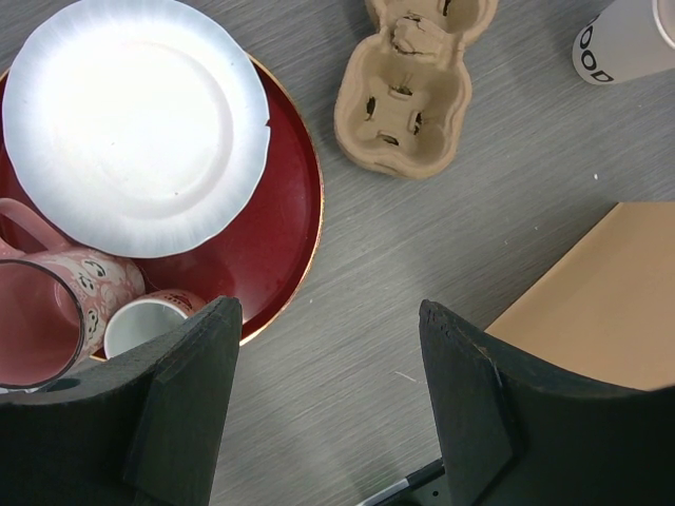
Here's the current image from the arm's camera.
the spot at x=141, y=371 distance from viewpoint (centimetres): 8.1
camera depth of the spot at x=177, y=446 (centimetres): 9.0
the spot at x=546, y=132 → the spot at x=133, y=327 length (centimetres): 41.4
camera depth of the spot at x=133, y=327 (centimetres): 31.2
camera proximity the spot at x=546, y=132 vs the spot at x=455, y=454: spot at x=455, y=454
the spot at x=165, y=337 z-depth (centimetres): 10.2
